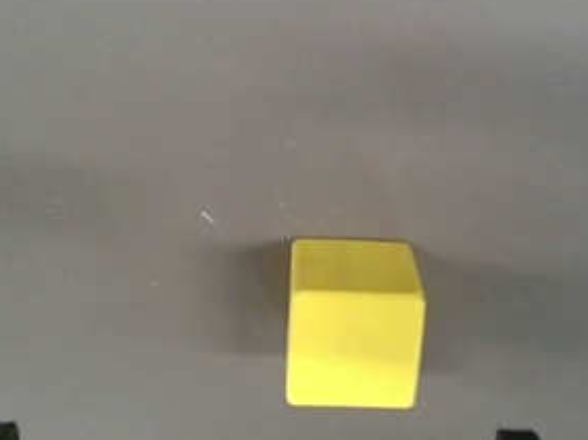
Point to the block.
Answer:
<355, 353>
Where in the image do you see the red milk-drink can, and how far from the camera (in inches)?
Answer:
Not in view.
